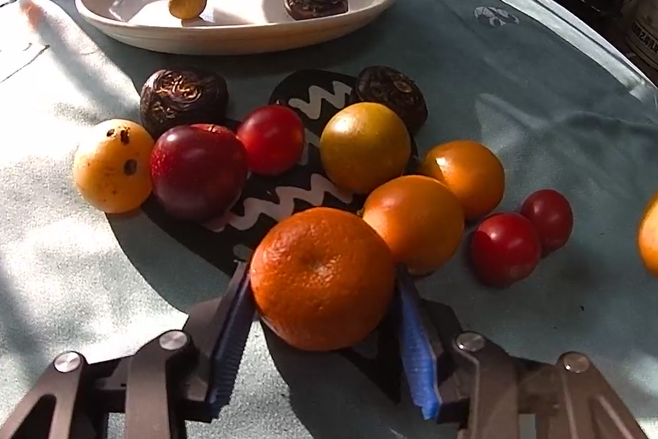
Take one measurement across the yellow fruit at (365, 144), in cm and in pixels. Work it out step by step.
Real span ~ 3.8 cm
Endpoints: (323, 168), (403, 124)
Apparent span = sqrt((403 - 323)**2 + (168 - 124)**2) = 91 px
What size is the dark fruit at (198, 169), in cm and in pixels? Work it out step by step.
Real span ~ 3.7 cm
Endpoints: (195, 125), (203, 221)
Apparent span = sqrt((203 - 195)**2 + (221 - 125)**2) = 96 px
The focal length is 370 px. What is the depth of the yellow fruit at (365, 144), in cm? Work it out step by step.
Distance = focal length * real span / apparent span = 370 * 3.8 / 91 = 15.5 cm
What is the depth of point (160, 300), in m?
0.123
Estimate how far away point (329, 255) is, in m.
0.101
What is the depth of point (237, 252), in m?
0.140
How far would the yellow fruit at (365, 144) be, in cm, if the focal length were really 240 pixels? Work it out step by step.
Distance = focal length * real span / apparent span = 240 * 3.8 / 91 = 10.0 cm
